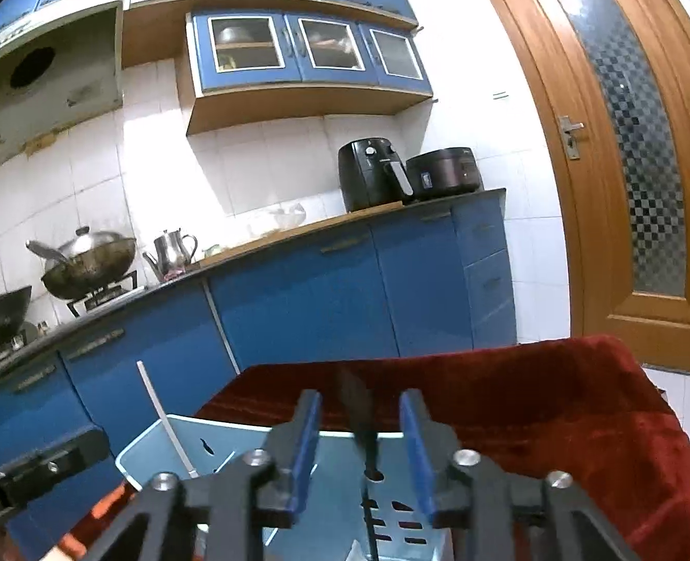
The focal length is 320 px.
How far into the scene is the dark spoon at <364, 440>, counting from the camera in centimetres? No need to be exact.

About 12cm from the camera.

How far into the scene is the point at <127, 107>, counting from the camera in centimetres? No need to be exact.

About 90cm from the camera.

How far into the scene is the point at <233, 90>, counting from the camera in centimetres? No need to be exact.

About 85cm from the camera.

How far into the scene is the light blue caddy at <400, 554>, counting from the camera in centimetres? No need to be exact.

About 14cm from the camera.

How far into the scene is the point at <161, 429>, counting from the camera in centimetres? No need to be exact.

About 18cm from the camera.

